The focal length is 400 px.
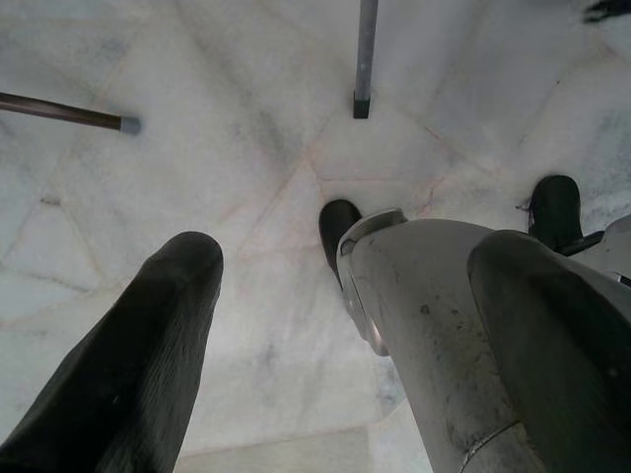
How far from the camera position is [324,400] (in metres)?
0.64

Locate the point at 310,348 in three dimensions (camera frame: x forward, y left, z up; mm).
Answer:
(628, 13, -169)

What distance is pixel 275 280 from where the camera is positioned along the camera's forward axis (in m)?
0.61

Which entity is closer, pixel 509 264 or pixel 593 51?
pixel 509 264

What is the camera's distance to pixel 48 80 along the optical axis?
56.4 centimetres

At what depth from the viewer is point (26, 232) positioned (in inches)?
23.75

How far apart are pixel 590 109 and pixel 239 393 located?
2.274 feet

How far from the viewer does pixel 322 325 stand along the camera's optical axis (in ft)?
2.04

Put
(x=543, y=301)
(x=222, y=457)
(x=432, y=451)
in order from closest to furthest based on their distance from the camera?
(x=543, y=301) < (x=432, y=451) < (x=222, y=457)

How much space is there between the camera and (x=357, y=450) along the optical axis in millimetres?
653

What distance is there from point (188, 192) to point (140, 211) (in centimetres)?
8.1

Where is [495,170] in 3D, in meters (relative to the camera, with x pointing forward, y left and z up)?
(0.584, -0.264, 0.107)

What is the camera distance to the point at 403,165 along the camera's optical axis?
0.58 metres

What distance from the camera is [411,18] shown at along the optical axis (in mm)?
550

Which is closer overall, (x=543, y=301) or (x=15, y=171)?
(x=543, y=301)

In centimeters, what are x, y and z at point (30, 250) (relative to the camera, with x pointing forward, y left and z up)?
(60.8, 45.3, -1.2)

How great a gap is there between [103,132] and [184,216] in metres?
0.17

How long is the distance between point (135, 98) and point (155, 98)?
0.03 m

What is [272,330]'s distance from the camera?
625 mm

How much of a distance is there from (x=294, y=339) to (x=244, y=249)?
0.16 metres

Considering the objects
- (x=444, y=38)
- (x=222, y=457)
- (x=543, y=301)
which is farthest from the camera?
(x=222, y=457)

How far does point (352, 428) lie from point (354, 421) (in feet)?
0.04

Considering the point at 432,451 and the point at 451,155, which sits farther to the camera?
the point at 451,155
